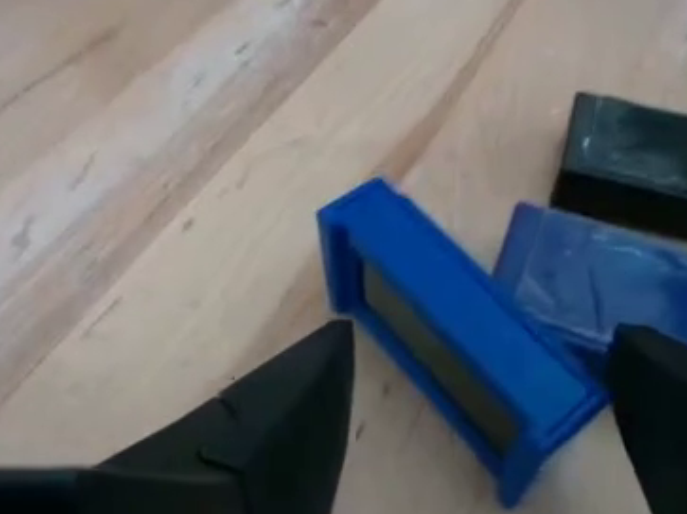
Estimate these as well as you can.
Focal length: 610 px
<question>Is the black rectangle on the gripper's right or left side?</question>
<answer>With the gripper as reference, the black rectangle sits to the right.</answer>
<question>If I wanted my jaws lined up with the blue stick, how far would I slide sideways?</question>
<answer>The lateral offset of the blue stick from the gripper fingertips is 5 millimetres left.</answer>
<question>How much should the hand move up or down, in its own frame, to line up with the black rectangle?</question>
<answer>In the gripper frame, the vertical correction needed to align with the black rectangle is 17 millimetres up.</answer>
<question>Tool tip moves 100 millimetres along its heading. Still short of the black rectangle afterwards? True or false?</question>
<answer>false</answer>
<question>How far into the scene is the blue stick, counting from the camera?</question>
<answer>From the lens, the blue stick is about 102 millimetres away.</answer>
